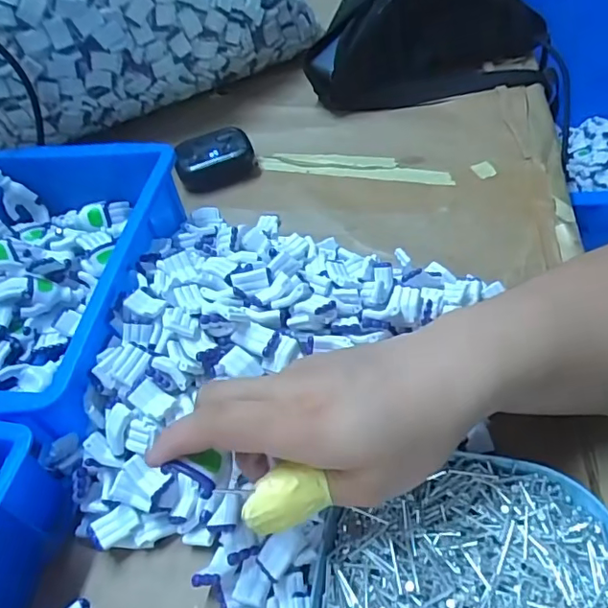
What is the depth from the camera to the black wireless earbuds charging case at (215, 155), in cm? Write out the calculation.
Edges: (177, 172), (253, 148)
True span across the view ≈ 7.6 cm
Apparent span = √((253 - 177)² + (172 - 148)²) = 80 px
Focal length ≈ 540 px
Depth = focal length × true span / apparent span = 540 × 7.6 / 80 = 51.3 cm
